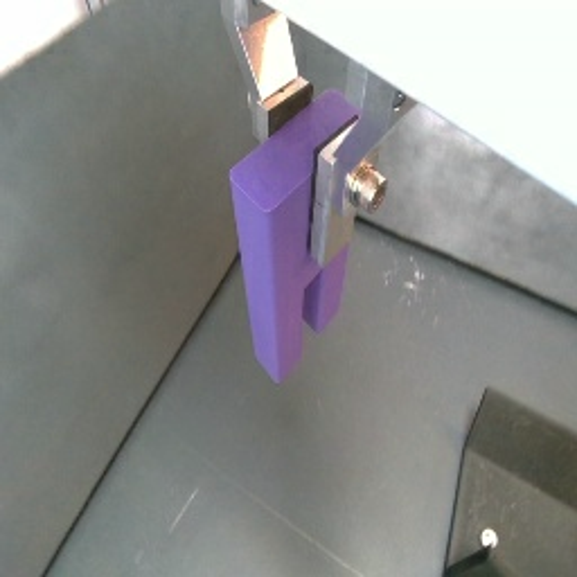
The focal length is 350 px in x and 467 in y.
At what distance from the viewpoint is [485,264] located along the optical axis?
358mm

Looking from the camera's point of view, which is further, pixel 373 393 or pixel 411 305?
pixel 411 305

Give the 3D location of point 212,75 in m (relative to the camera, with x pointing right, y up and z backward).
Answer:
(-0.074, 0.174, -0.377)

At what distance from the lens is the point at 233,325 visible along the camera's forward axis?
34.6cm

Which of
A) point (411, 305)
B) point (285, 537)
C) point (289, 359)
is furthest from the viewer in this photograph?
point (411, 305)

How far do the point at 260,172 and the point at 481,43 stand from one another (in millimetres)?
82

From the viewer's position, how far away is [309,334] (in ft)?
1.112

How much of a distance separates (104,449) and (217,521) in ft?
0.327

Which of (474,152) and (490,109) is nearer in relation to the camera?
(490,109)

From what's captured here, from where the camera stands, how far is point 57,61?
278mm

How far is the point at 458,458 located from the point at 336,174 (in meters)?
0.241

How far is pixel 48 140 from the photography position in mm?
270

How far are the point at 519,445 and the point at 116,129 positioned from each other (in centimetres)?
37.9

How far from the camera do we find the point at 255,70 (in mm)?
129

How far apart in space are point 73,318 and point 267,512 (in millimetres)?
187

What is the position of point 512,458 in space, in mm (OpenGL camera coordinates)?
(176, -96, -266)

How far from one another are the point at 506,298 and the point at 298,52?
30.6cm

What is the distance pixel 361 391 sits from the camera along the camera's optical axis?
311mm

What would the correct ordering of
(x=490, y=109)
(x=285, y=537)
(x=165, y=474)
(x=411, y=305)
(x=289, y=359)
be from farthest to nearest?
(x=411, y=305) → (x=165, y=474) → (x=285, y=537) → (x=289, y=359) → (x=490, y=109)

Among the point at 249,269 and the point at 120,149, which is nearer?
the point at 249,269

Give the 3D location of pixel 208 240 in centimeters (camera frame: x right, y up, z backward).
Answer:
(-7.4, 3.9, -35.7)

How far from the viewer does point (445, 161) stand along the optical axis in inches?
14.32

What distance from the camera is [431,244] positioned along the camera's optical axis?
0.375 m
